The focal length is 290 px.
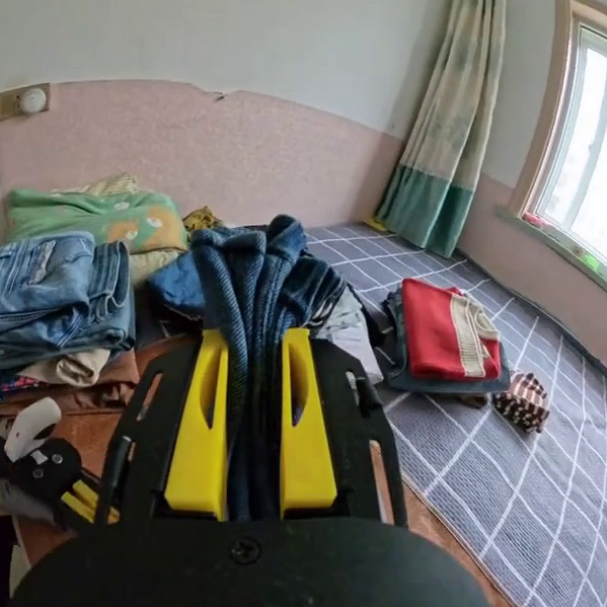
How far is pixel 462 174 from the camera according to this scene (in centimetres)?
152.5

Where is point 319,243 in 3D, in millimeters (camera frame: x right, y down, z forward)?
(83, -299, 1425)

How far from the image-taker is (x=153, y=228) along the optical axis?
0.784 m

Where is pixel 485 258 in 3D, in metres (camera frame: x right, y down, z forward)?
(1.208, -0.315, 1.696)

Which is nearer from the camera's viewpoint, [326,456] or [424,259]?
[326,456]

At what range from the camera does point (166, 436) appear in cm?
6.6

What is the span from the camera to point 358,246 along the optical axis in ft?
4.945

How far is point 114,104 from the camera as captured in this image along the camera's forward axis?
2.389 ft

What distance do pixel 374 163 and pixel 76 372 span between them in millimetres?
1838

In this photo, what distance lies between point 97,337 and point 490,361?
2.958 ft

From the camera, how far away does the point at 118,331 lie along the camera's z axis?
436 mm

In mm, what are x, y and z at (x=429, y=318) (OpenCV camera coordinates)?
(356, 37, 772)

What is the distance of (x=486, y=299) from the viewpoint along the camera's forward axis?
139.3 cm

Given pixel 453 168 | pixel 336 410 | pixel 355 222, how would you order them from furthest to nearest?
pixel 355 222
pixel 453 168
pixel 336 410

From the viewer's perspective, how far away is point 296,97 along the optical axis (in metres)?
1.147

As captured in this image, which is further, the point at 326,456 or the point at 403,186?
the point at 403,186

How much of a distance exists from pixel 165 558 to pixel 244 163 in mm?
1360

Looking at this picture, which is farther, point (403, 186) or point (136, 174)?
point (403, 186)

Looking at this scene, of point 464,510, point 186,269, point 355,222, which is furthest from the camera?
point 355,222

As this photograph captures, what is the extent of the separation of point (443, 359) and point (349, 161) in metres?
1.304

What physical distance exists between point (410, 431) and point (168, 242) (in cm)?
85.6

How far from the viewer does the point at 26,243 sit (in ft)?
1.553

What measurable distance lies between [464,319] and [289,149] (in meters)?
1.072
